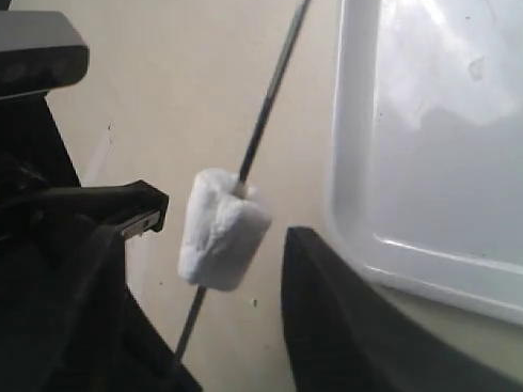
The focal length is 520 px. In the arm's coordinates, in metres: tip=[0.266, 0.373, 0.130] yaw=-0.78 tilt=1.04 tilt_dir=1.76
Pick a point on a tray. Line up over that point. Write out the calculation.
Tray: pixel (438, 194)
Where the gripper would land: (500, 248)
Error right in the image ≈ -0.025 m
Error up in the image ≈ 0.021 m
Image right, in the arm's axes = (cos(yaw), sin(yaw)) = (cos(-0.78), sin(-0.78)) = (0.711, -0.703)
Image up, in the arm's axes = (-sin(yaw), cos(yaw)) = (0.703, 0.711)
Move = error right · image right + error up · image up = -0.025 · (0.711, -0.703) + 0.021 · (0.703, 0.711) = (-0.003, 0.033) m
Target = tip + move = (0.266, 0.373) + (-0.003, 0.033) = (0.263, 0.406) m
Length of the move = √((-0.003)² + 0.033²) = 0.033 m
Lined up to begin with (within 0.02 m)? 0.033 ≥ 0.02, so no
